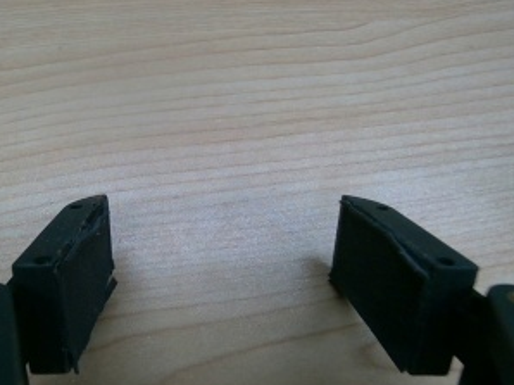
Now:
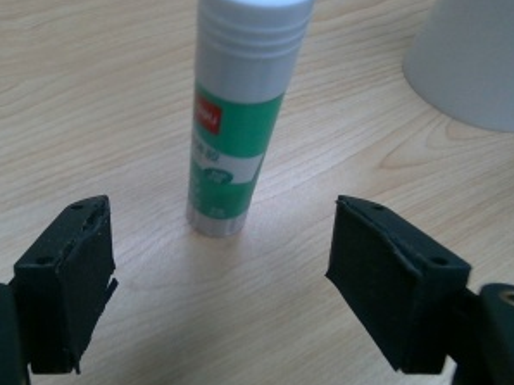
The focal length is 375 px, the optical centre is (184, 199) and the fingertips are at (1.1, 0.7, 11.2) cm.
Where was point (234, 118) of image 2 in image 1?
out of view
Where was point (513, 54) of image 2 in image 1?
out of view
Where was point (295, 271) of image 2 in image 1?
out of view
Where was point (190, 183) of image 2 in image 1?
out of view
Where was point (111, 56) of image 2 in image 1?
[480, 10]
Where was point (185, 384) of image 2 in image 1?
out of view
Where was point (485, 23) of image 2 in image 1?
out of view
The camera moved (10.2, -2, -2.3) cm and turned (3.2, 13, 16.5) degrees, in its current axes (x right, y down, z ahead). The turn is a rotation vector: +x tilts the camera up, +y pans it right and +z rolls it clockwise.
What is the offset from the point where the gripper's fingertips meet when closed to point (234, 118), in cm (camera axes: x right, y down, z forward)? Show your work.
Same point in image 1: out of view, so can't triangulate
Estimated depth ~ 10.1 cm
Right of the camera = (x - centre x) * depth / focal length = (234 - 184) * 10.1 / 375 = 1.3 cm
Down from the camera = (y - centre y) * depth / focal length = (118 - 199) * 10.1 / 375 = -2.2 cm
Offset = (right, down, depth) - fingertips = (1.3, -2.2, 10.1) - (1.1, 0.7, 11.2) = (0.2, -2.9, -1.1) cm
Between the fingers? no
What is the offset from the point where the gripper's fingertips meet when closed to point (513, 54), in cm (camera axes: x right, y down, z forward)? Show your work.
Same point in image 1: out of view, so can't triangulate
Estimated depth ~ 16.4 cm
Right of the camera = (x - centre x) * depth / focal length = (513 - 184) * 16.4 / 375 = 14.4 cm
Down from the camera = (y - centre y) * depth / focal length = (54 - 199) * 16.4 / 375 = -6.3 cm
Offset = (right, down, depth) - fingertips = (14.4, -6.3, 16.4) - (1.1, 0.7, 11.2) = (13.3, -7.0, 5.2) cm
Between the fingers? no
